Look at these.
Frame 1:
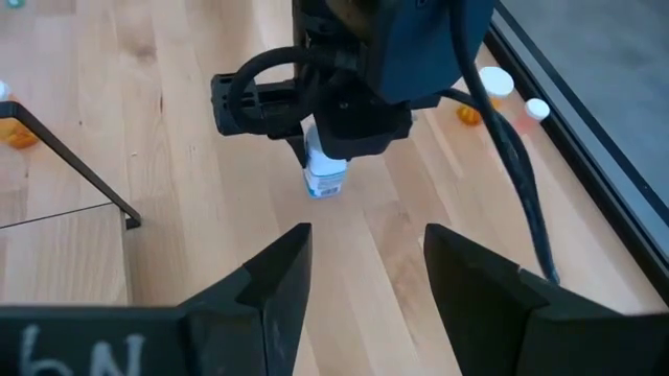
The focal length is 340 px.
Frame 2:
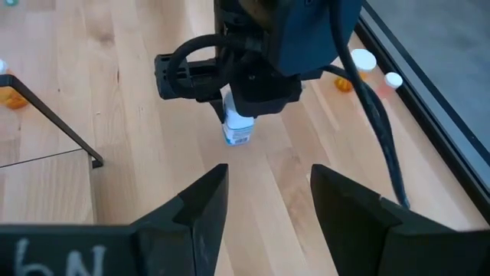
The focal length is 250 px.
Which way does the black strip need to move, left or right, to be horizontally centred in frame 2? left
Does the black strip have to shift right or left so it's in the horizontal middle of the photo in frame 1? left
